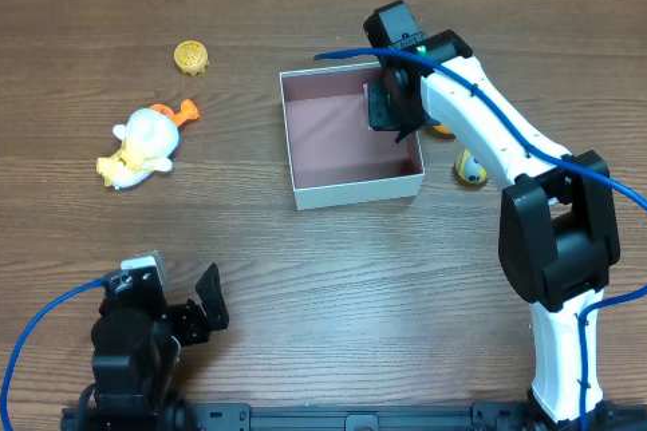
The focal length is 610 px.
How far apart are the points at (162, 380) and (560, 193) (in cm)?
45.4
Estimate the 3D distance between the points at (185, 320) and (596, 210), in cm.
47.0
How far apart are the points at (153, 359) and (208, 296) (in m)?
0.122
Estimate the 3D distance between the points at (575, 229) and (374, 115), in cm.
35.7
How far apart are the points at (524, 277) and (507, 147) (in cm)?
11.9
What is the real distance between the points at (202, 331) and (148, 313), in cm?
12.1
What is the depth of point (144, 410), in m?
0.616
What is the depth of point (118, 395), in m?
0.601
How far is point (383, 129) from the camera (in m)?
0.841
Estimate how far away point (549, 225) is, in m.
0.521
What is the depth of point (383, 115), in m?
0.833
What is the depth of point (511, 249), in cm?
55.8
